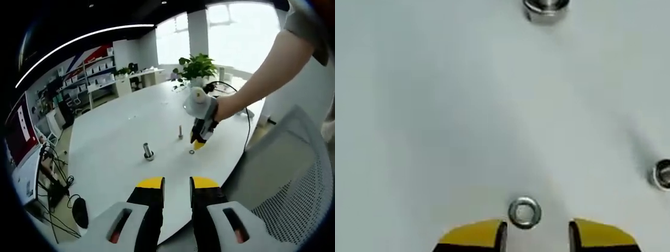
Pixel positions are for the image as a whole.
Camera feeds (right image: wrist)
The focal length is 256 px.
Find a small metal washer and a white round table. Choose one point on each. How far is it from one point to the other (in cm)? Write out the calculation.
Small metal washer: pixel (524, 214), depth ≈ 14.0 cm
White round table: pixel (422, 83), depth ≈ 17.4 cm
Difference across the image ≈ 10.9 cm
Depth difference = 17.4 - 14.0 = 3.4 cm
Straight-line distance = √(difference across the image² + depth difference²) = √(10.9² + 3.4²) = 11.4 cm
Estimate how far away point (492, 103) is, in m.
0.167
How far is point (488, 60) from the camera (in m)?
0.179
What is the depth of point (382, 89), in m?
0.174
